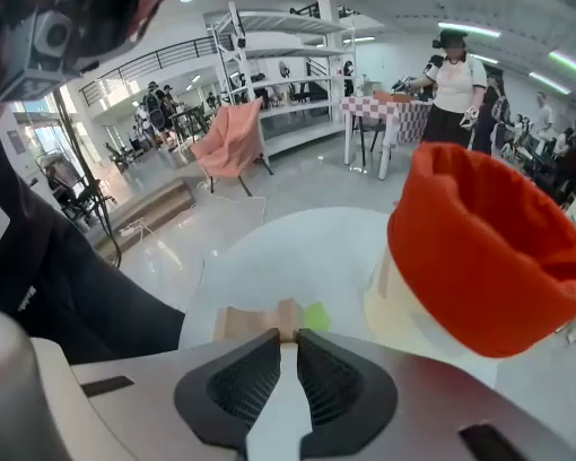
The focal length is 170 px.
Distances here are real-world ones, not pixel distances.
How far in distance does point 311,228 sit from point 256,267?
12.6 cm

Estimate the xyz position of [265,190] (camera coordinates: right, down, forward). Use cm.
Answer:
(-22.9, -41.8, 174.7)

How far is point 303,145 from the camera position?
252.5cm

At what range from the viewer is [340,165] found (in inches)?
74.68

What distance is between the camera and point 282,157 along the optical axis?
228.5 centimetres

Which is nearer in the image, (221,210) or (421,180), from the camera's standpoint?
(421,180)

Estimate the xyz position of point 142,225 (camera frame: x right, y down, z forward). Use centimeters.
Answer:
(-161.2, -8.2, 157.2)

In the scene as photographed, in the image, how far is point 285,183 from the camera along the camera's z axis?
178.5cm

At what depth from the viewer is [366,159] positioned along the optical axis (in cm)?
193.5

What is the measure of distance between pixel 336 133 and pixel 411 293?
330.0 cm

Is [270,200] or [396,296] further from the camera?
[270,200]

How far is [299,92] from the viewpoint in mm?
3678

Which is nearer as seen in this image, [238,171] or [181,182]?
[238,171]

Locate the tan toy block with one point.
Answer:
(253, 322)

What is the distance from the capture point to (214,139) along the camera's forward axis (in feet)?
5.49

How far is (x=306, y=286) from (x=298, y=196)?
140.4cm

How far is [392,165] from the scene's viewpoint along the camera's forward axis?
5.815ft

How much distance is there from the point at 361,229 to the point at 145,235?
2.16 metres
